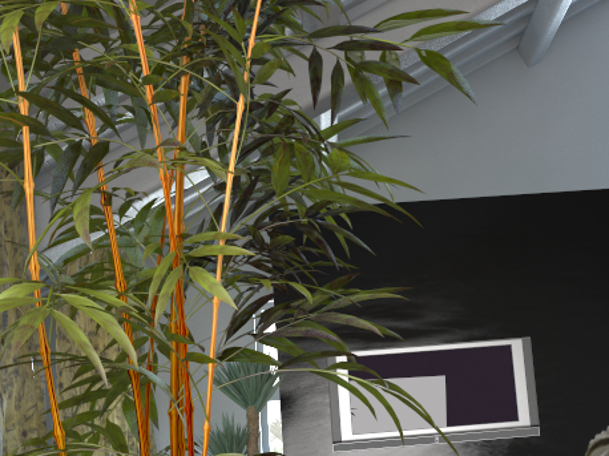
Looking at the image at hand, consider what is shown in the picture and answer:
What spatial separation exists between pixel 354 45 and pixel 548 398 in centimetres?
594

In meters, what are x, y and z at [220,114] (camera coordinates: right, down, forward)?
(-0.15, -0.21, 2.21)

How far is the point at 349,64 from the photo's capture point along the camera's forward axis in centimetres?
204

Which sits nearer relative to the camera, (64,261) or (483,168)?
(64,261)

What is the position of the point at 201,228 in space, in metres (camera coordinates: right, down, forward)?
(-0.19, 0.00, 2.18)

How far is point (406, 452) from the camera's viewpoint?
7526 millimetres

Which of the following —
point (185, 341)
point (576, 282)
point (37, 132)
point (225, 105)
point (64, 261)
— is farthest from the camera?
point (576, 282)

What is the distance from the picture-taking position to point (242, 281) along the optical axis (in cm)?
211

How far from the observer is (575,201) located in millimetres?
7850

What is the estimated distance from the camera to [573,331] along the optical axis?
766 cm

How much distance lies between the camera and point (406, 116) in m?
9.75

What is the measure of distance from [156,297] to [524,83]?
7947mm

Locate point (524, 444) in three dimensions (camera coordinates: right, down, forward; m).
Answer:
(1.42, 1.40, 7.52)

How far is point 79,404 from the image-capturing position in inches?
88.8

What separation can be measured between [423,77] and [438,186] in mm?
928

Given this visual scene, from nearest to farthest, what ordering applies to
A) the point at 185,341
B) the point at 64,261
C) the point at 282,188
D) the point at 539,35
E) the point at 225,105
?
the point at 185,341 < the point at 282,188 < the point at 225,105 < the point at 64,261 < the point at 539,35

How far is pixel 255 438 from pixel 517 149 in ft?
14.1

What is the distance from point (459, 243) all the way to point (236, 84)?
5.81 meters

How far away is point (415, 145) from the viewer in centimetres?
969

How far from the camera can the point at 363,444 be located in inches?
296

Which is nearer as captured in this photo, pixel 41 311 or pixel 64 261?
pixel 41 311

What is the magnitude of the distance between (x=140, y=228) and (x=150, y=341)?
0.92 feet

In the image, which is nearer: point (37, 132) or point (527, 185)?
point (37, 132)
